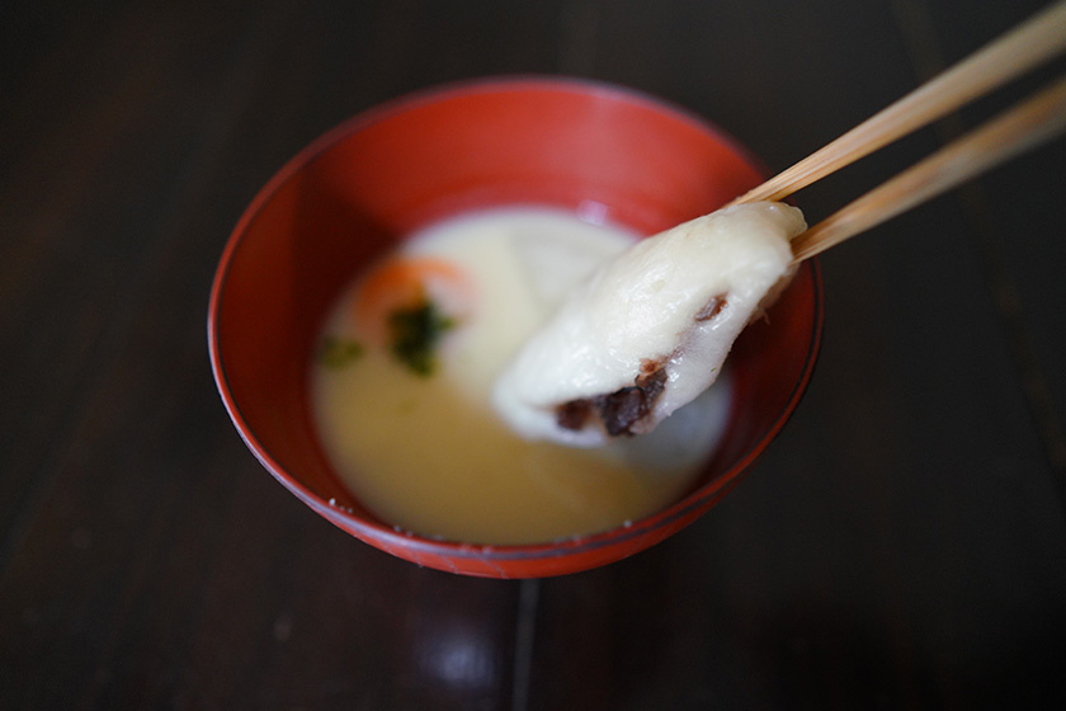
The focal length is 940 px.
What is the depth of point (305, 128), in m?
0.23
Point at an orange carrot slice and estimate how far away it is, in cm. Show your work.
Location: (406, 291)
Edges: (353, 312), (461, 269)
Size in pixels = √((461 - 353)² + (312 - 269)²) = 116 px
True size ≈ 2.6 cm
Depth = focal length × true size / size in pixels = 940 × 2.6 / 116 = 21.1 cm
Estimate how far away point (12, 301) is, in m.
0.20
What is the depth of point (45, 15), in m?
0.26
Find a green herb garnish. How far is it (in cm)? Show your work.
Location: (419, 335)
Edges: (414, 372), (425, 300)
Size in pixels = √((425 - 414)² + (372 - 300)²) = 73 px
True size ≈ 1.6 cm
Depth = focal length × true size / size in pixels = 940 × 1.6 / 73 = 20.6 cm
